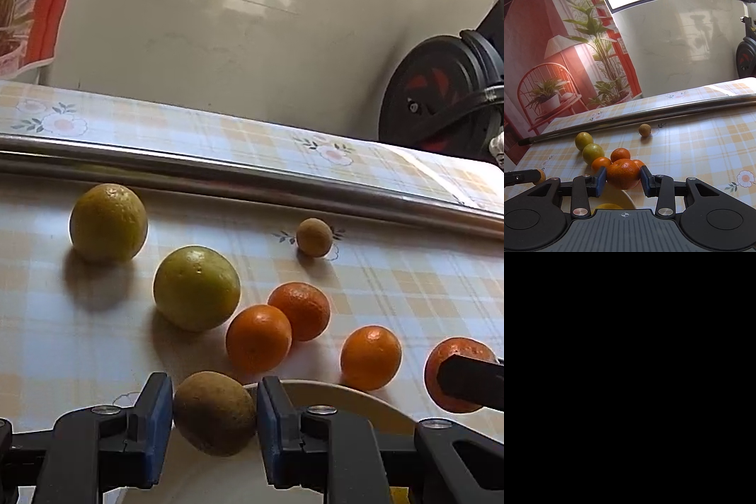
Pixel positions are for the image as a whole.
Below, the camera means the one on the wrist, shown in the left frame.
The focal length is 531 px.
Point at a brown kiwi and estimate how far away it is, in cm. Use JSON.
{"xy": [214, 412], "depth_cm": 13.3}
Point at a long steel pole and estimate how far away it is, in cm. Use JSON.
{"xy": [79, 159], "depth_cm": 34.7}
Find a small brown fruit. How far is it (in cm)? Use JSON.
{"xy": [315, 237], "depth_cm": 37.0}
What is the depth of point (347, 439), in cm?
9.2
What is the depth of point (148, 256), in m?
0.331
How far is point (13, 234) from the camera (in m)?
0.309
